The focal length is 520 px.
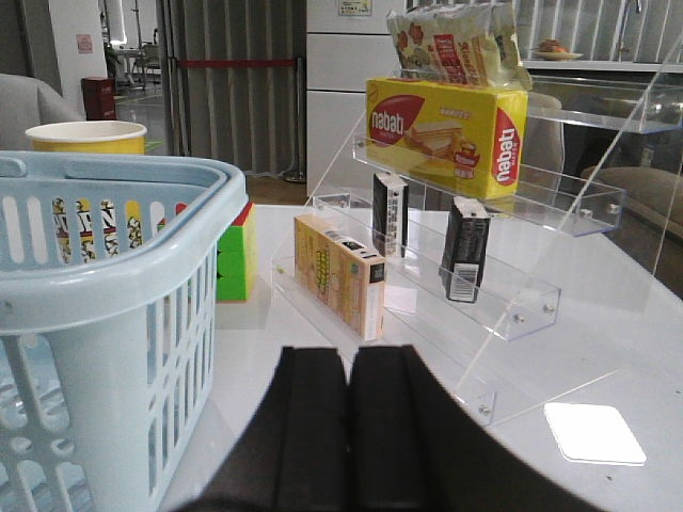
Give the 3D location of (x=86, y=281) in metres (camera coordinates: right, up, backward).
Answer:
(-0.097, -0.014, -0.203)

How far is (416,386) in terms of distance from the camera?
9.8 centimetres

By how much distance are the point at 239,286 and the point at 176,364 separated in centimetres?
25.8

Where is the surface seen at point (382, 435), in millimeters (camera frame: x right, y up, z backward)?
(7, -32, -88)

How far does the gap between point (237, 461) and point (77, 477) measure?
23.0 cm

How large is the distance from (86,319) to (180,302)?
4.02 inches

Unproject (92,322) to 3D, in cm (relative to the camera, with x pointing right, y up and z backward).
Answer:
(-9.6, -3.1, -20.6)

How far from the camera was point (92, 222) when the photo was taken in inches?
16.10

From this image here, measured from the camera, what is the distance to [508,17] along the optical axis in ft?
1.530

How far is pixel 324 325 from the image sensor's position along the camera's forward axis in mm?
536

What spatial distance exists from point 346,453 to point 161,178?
1.153 ft

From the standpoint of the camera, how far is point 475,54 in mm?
487

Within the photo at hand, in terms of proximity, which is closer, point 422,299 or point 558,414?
point 558,414

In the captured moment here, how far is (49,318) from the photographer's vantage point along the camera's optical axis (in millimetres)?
199

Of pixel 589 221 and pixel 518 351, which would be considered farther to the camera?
pixel 518 351

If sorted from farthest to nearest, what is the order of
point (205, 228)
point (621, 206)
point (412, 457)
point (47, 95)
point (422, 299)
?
point (47, 95) → point (422, 299) → point (621, 206) → point (205, 228) → point (412, 457)

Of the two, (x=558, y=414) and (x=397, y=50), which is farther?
(x=397, y=50)

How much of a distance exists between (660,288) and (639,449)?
0.330 meters

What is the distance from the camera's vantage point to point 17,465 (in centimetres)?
25.6

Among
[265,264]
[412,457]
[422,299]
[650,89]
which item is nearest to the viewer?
[412,457]

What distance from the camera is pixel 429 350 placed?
1.637 ft

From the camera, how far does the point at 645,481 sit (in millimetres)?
356

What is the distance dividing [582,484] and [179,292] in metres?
0.290
